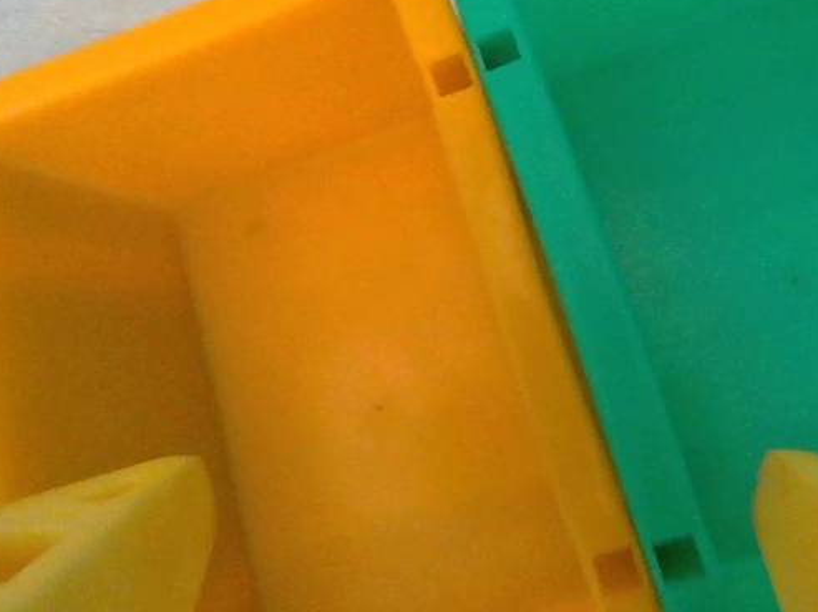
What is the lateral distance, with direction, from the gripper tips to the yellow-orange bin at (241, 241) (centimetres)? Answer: 7.4 cm to the left
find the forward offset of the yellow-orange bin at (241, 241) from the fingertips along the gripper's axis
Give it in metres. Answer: ~0.115 m
